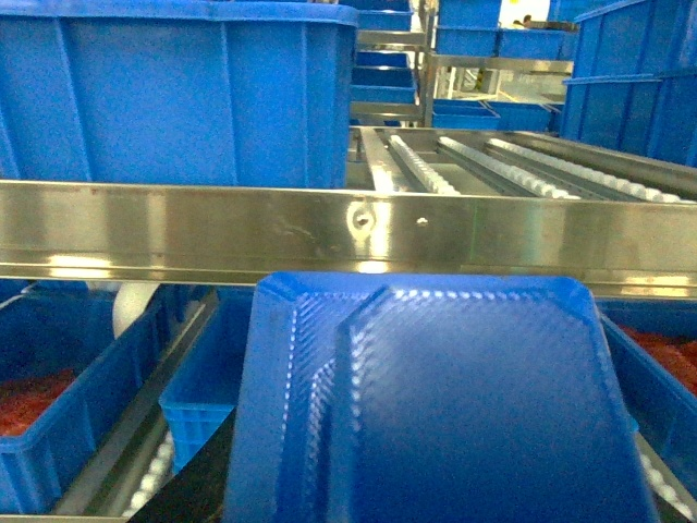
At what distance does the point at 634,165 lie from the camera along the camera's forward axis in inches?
30.84

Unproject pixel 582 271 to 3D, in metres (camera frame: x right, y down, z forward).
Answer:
(0.224, -0.002, 0.438)

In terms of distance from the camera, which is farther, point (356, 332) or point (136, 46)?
point (136, 46)

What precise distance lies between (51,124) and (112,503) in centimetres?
62.8

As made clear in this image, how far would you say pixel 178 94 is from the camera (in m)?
0.363

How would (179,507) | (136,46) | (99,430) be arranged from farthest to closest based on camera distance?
1. (99,430)
2. (136,46)
3. (179,507)

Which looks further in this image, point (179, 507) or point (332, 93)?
point (332, 93)

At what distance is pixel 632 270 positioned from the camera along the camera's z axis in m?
0.440

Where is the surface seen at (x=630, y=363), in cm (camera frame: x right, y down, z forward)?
(57.5, 19.0, 92.3)

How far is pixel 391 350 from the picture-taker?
2.69 inches

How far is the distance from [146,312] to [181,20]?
76.9 centimetres

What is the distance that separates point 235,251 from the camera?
40.8 centimetres

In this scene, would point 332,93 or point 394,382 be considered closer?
point 394,382

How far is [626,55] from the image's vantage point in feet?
3.090

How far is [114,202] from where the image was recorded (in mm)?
385

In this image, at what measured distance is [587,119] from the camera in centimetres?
108.8

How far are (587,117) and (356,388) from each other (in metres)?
1.242

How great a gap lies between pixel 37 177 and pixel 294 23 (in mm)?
271

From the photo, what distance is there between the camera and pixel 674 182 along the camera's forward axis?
70.2 cm

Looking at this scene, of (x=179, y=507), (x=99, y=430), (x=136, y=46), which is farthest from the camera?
(x=99, y=430)

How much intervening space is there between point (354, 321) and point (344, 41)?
0.367m

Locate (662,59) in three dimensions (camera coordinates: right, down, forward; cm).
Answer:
(58.8, -41.3, 84.1)

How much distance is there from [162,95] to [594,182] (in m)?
0.670
